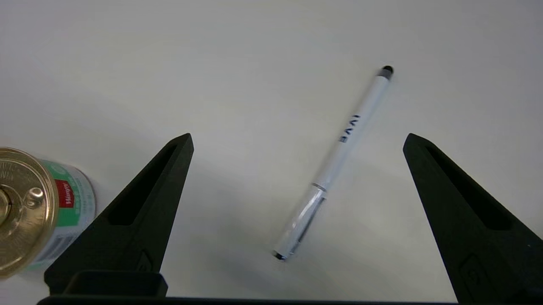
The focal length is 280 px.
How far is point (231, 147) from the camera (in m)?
0.211
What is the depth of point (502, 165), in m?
0.205
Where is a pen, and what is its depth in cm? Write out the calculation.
Pixel: (334, 163)
Endpoints: (278, 259), (391, 66)
Size in pixels = √((391 − 278)² + (259 − 66)²) = 224 px
True size ≈ 17.3 cm
Depth = focal length × true size / size in pixels = 280 × 17.3 / 224 = 21.6 cm
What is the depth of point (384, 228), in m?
0.195
